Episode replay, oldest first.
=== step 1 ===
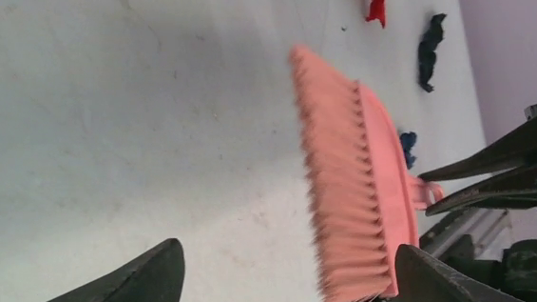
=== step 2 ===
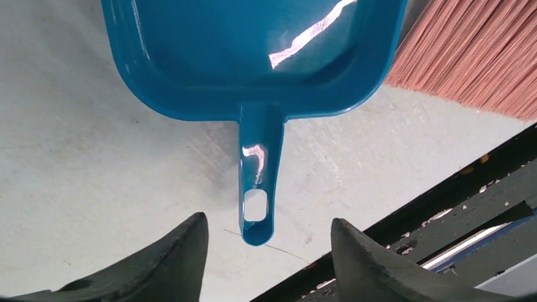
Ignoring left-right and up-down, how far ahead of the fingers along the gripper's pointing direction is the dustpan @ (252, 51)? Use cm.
Estimated 6.4 cm.
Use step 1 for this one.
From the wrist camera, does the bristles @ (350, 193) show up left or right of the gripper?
Hmm, right.
